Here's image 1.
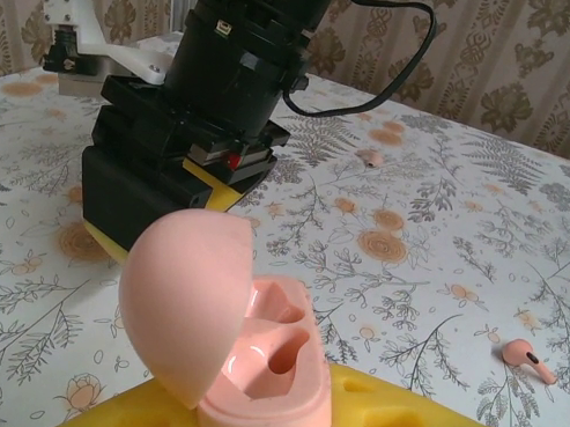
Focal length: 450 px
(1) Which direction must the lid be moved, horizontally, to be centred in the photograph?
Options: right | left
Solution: right
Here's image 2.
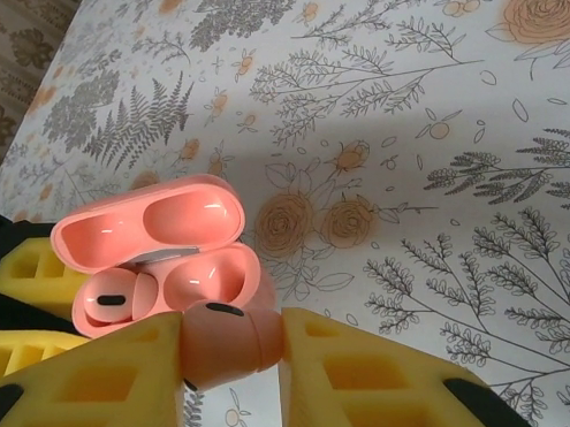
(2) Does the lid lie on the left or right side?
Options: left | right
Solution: left
